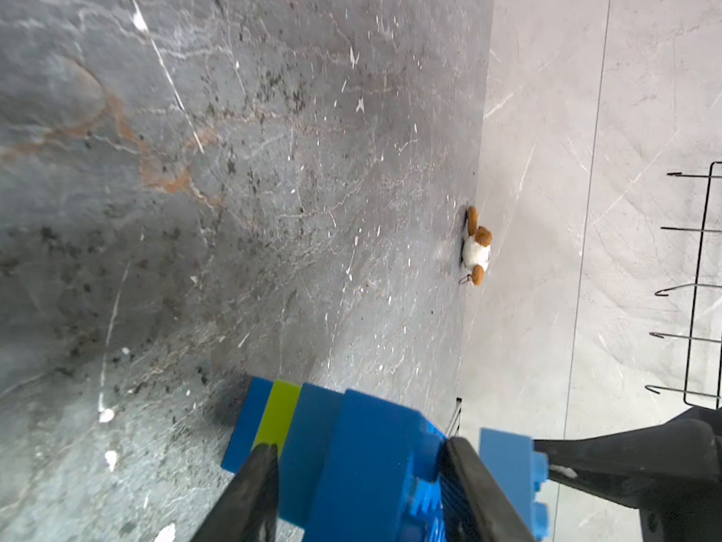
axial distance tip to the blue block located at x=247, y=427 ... 1.6 inches
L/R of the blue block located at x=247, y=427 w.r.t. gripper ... left
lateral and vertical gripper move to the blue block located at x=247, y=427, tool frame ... 1.6 inches to the left, 1.5 inches down
